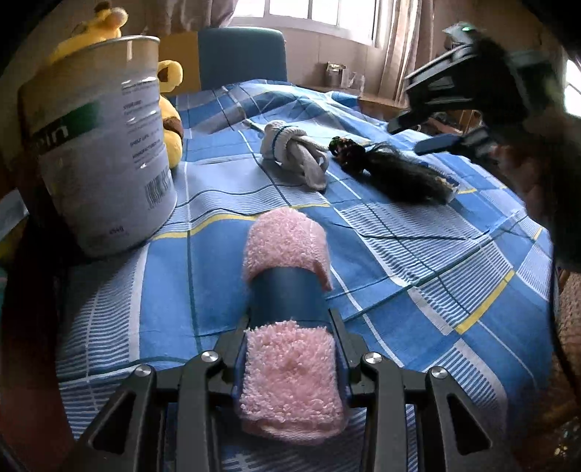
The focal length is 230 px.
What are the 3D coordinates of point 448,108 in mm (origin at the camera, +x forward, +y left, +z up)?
(131, -129, 109)

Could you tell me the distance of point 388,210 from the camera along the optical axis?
219 mm

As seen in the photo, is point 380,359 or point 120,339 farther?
point 120,339

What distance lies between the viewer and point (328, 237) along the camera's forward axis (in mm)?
180

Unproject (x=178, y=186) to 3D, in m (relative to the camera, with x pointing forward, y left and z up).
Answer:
(0.225, 0.123, 0.057)

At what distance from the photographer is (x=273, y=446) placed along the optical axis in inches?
2.57

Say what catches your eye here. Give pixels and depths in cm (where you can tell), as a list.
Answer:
- tall white tin can (104,145)
- yellow plush bear (171,108): 24.4 cm
- blue checked bedsheet (421,263): 16.2 cm
- rolled pink fluffy cloth (289,245): 11.0 cm

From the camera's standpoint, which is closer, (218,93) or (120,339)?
(120,339)

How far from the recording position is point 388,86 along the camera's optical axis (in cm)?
120.4

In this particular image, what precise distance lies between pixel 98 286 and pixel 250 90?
1.996 ft

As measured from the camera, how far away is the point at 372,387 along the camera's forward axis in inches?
2.29

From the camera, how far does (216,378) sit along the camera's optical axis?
2.44 inches

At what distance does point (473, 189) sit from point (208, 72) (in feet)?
3.024

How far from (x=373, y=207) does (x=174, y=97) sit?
0.792 metres

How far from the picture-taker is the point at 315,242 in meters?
0.117

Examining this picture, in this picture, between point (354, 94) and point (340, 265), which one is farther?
point (354, 94)

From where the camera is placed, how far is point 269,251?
108 mm

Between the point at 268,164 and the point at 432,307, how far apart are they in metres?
0.236
